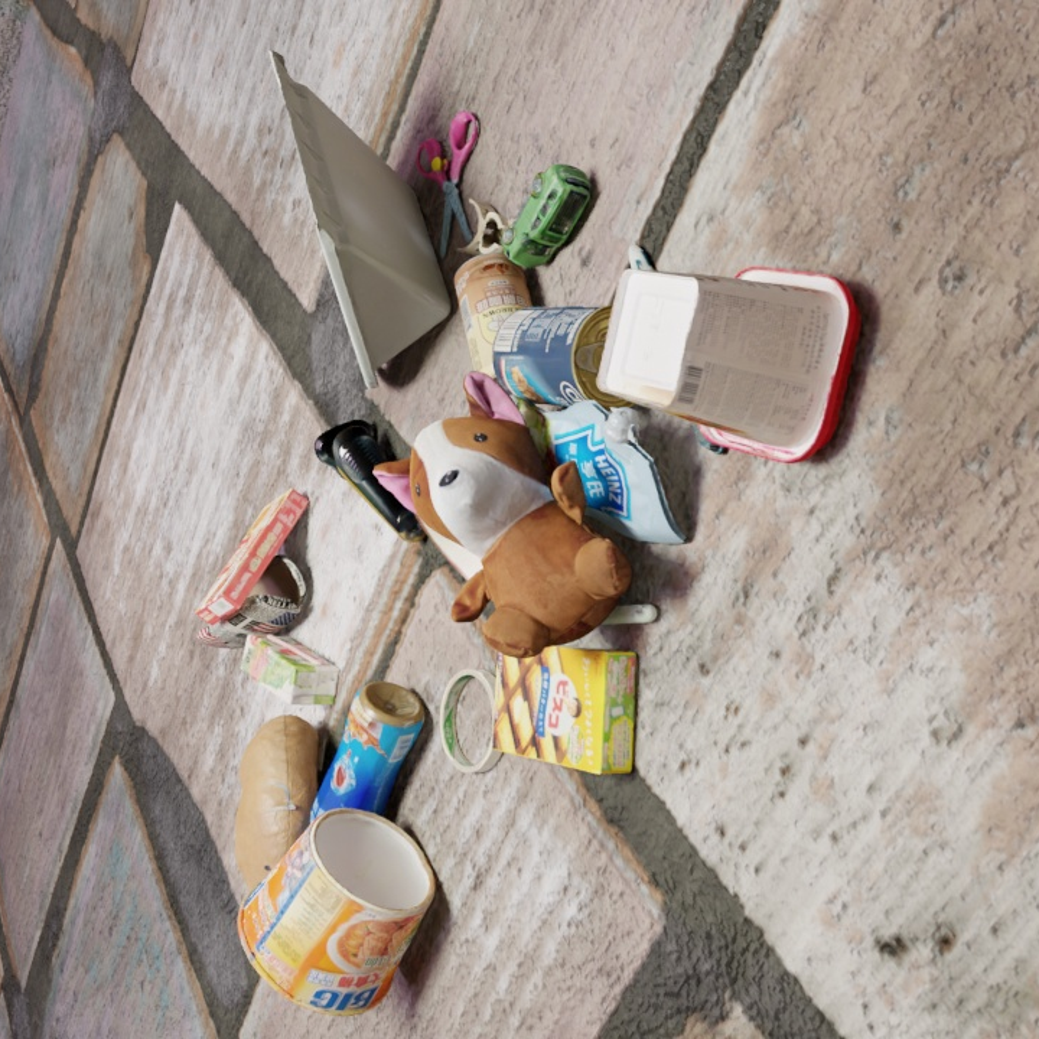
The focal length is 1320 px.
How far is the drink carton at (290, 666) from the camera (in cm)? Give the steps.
Endpoints: (244, 643), (335, 697)
Physical size ≈ 10.9 cm
Size in pixels = √((335 - 244)² + (697 - 643)²) = 106 px
Depth = focal length × physical size / size in pixels = 1320 × 10.9 / 106 = 135.7 cm
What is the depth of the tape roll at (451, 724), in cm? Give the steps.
Endpoints: (464, 669), (475, 773)
Physical size ≈ 8.7 cm
Size in pixels = √((475 - 464)² + (773 - 669)²) = 105 px
Depth = focal length × physical size / size in pixels = 1320 × 8.7 / 105 = 109.4 cm
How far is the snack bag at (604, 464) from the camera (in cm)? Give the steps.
Endpoints: (521, 403), (686, 541)
Physical size ≈ 15.7 cm
Size in pixels = √((686 - 521)² + (541 - 403)²) = 215 px
Depth = focal length × physical size / size in pixels = 1320 × 15.7 / 215 = 96.4 cm
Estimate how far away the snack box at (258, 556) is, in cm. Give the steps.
Endpoints: (296, 490), (207, 623)
Physical size ≈ 16.9 cm
Size in pixels = √((296 - 207)² + (623 - 490)²) = 160 px
Depth = focal length × physical size / size in pixels = 1320 × 16.9 / 160 = 139.4 cm
